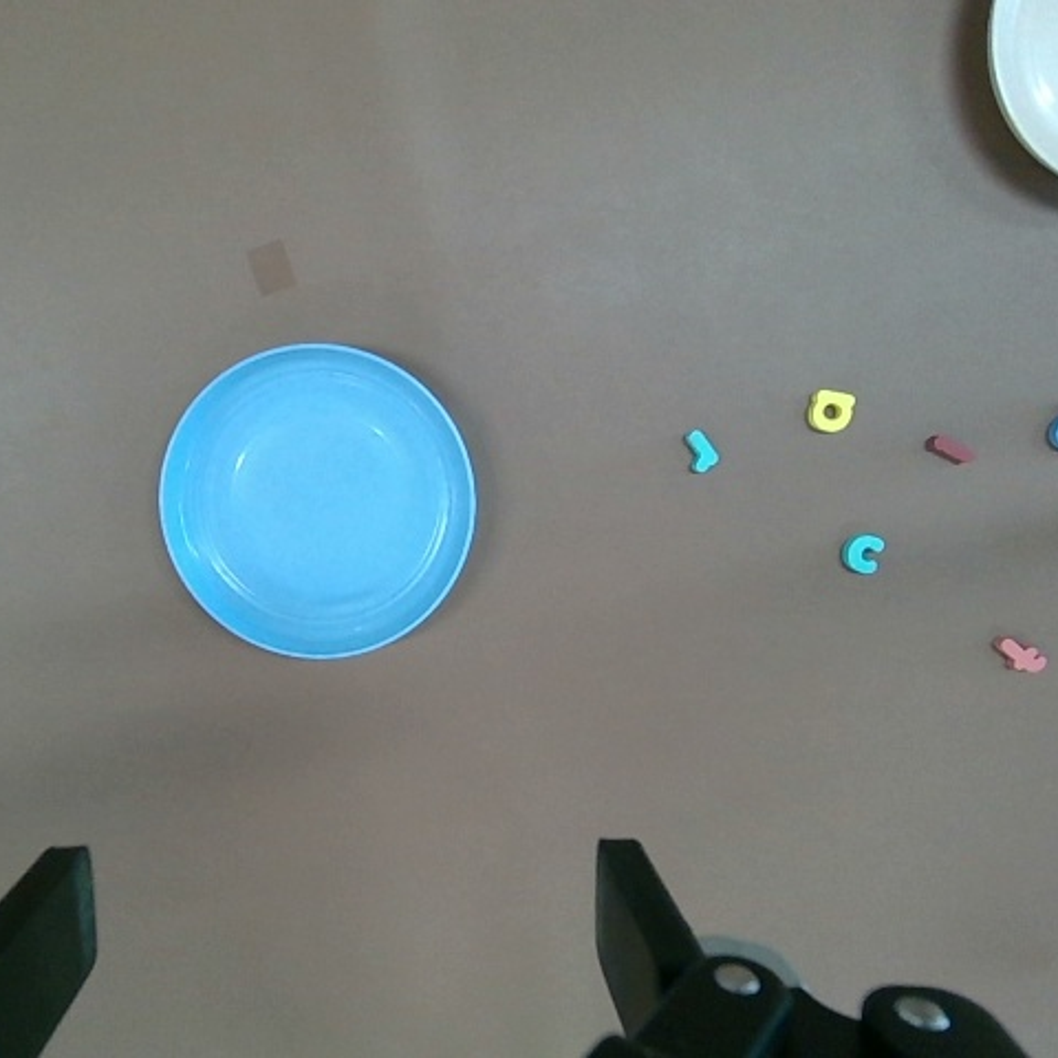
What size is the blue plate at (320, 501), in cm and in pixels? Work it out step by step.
Real size ≈ 19.9 cm
Edge pixels: (159, 501), (477, 501)
Size in pixels = 477 − 159 = 318 px
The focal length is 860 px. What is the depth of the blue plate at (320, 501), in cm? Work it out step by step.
Distance from the camera = focal length × real size ÷ size in pixels = 860 × 19.9 ÷ 318 = 53.8 cm
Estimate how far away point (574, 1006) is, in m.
0.61
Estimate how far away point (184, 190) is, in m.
0.53
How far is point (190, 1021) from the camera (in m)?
0.62
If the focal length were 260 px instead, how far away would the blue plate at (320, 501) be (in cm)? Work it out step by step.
Distance from the camera = focal length × real size ÷ size in pixels = 260 × 19.9 ÷ 318 = 16.3 cm
